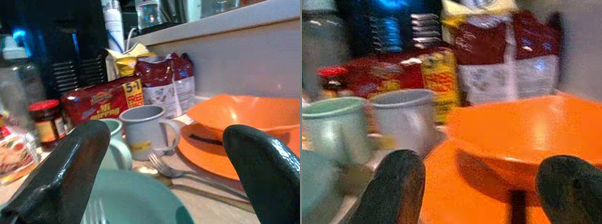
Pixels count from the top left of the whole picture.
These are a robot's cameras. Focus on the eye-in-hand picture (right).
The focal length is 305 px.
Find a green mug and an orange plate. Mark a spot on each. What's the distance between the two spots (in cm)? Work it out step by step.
Green mug: at (336, 129), depth ≈ 34.8 cm
Orange plate: at (467, 215), depth ≈ 25.8 cm
Offset in the image plane ≈ 16.8 cm
Depth offset = 34.8 - 25.8 = 9.0 cm
Total distance = √(offset in the image plane² + depth offset²) = √(16.8² + 9.0²) = 19.1 cm
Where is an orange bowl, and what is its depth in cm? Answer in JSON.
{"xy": [551, 136], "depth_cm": 35.2}
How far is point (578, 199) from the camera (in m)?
0.076
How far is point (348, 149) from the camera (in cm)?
35.3
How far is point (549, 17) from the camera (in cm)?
50.2
